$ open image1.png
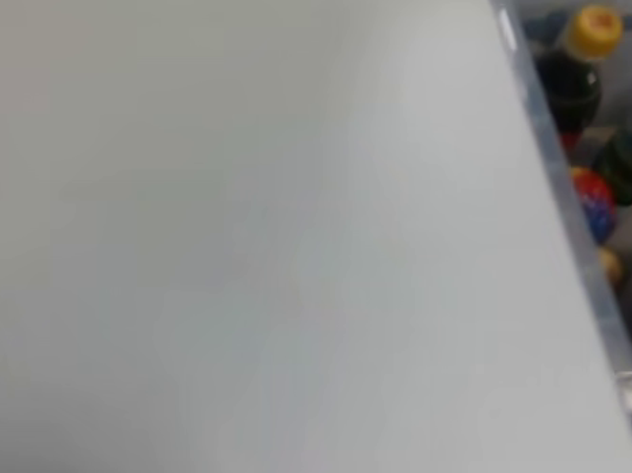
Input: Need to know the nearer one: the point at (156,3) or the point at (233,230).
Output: point at (233,230)
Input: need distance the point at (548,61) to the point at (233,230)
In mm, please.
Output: 260
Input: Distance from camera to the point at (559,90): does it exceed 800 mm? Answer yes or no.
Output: No.
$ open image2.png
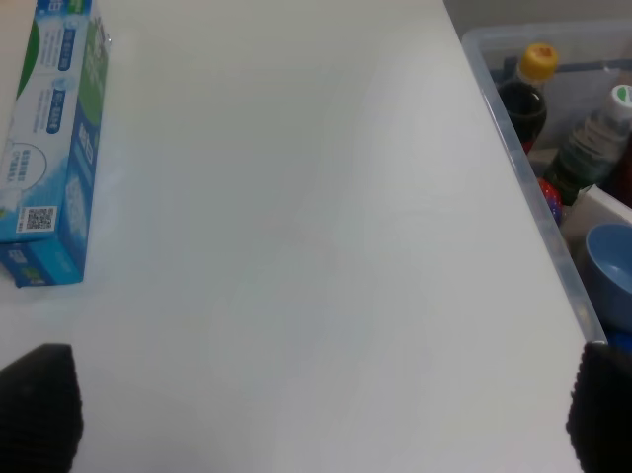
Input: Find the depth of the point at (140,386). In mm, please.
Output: 363
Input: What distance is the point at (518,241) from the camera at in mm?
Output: 430
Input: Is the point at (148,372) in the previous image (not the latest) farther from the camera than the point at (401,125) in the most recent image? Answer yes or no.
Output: No.
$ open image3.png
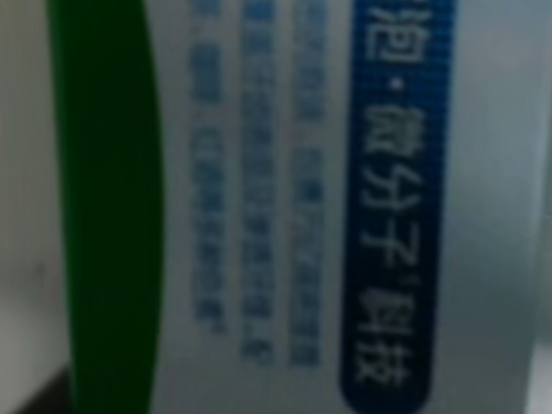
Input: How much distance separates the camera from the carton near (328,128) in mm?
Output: 77
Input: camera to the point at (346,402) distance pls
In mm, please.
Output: 84
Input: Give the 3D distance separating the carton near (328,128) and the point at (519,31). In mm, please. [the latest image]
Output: 18
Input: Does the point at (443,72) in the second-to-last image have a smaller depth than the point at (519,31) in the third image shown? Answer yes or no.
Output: No.
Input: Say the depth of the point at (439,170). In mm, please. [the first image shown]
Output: 473
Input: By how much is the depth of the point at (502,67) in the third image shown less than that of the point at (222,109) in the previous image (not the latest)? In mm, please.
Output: 416
